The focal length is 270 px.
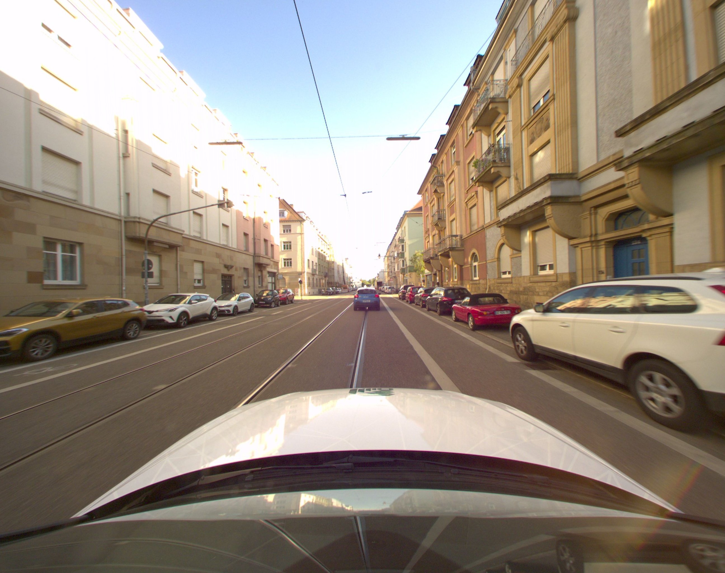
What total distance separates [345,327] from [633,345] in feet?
26.5

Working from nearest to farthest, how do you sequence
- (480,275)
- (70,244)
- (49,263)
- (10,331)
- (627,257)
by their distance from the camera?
(10,331) → (627,257) → (49,263) → (70,244) → (480,275)

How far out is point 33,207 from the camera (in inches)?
401

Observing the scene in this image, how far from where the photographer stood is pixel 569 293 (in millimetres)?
4652

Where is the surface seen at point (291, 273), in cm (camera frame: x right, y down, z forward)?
(-1460, -225, 5236)

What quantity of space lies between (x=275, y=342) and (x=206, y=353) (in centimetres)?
167

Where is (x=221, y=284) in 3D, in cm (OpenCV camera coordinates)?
(-1238, -3, 2303)

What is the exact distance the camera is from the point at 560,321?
457 centimetres

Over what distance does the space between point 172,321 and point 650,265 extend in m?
17.0

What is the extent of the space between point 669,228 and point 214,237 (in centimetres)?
2519

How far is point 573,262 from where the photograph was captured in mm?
9741

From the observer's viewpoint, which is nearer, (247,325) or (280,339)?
(280,339)

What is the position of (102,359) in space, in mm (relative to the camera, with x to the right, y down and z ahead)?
(-6439, 1792, 6593)

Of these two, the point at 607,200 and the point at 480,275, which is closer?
the point at 607,200

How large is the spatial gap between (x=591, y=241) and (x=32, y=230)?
786 inches

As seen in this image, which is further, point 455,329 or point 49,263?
point 49,263

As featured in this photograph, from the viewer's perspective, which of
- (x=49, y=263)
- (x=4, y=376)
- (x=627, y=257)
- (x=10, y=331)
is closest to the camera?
(x=4, y=376)

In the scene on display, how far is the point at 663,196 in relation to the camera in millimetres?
6414

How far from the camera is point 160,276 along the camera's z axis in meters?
16.4

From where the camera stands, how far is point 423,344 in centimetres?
722

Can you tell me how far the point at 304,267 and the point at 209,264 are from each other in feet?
102

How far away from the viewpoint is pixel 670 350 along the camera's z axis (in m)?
2.90

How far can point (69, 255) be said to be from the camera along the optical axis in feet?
39.0
